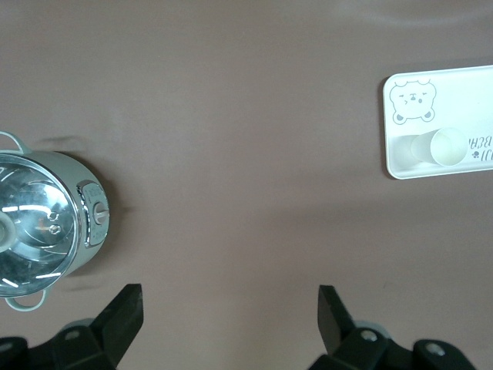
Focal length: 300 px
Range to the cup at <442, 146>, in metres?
The camera is 0.564 metres from the cup at <442, 146>.
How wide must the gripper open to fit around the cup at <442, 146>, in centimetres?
Just about 6.7 centimetres.
